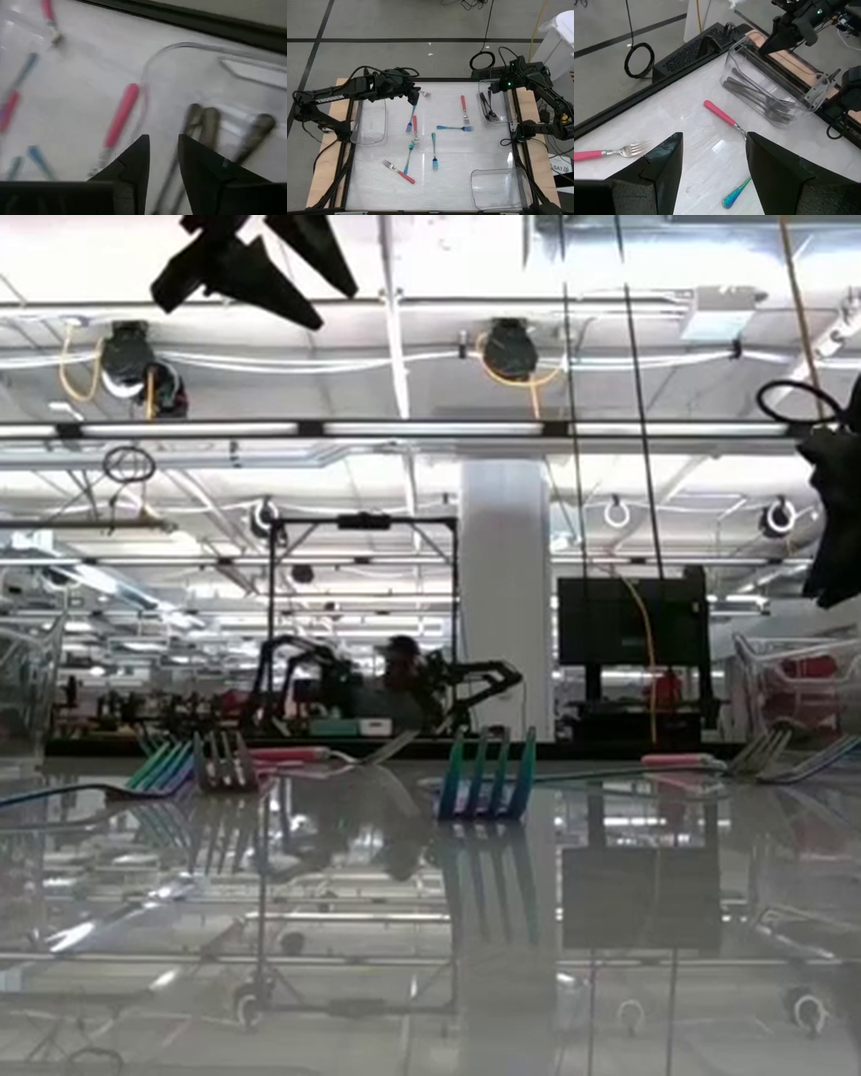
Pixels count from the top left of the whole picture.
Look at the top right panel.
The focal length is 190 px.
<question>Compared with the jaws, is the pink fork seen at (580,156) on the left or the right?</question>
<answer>left</answer>
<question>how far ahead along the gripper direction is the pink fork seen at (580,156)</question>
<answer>about 21.6 centimetres</answer>
